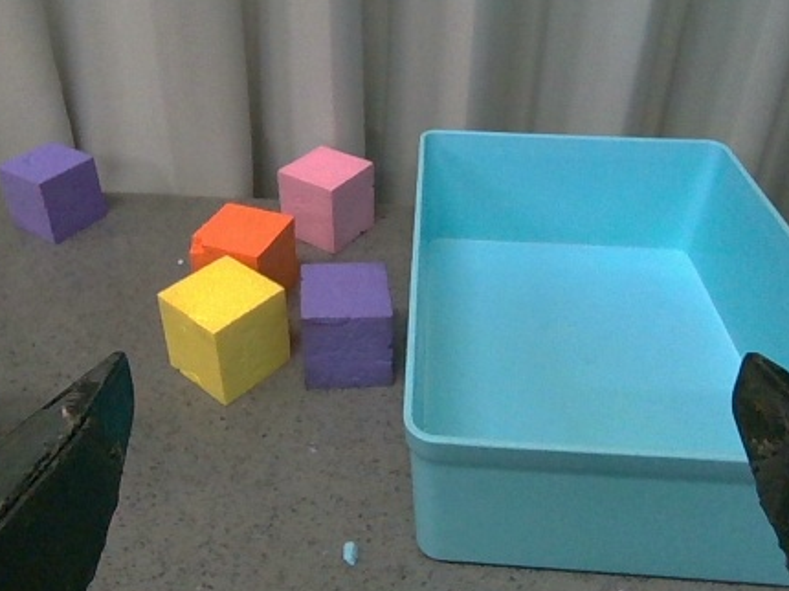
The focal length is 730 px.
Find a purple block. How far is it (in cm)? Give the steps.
Location: (50, 182)
Endpoints: (10, 212), (96, 172)
Span in pixels = sqrt((96 - 10)^2 + (212 - 172)^2) = 95 px
True span ≈ 8.7 cm
Distance = focal length * true span / span in pixels = 730 * 8.7 / 95 = 66.9 cm
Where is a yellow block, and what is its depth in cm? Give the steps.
Location: (224, 314)
Endpoints: (194, 273), (261, 381)
Span in pixels = sqrt((261 - 194)^2 + (381 - 273)^2) = 127 px
True span ≈ 8.4 cm
Distance = focal length * true span / span in pixels = 730 * 8.4 / 127 = 48.3 cm
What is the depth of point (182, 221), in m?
0.676
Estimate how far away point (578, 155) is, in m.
0.600
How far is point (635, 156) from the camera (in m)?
0.595
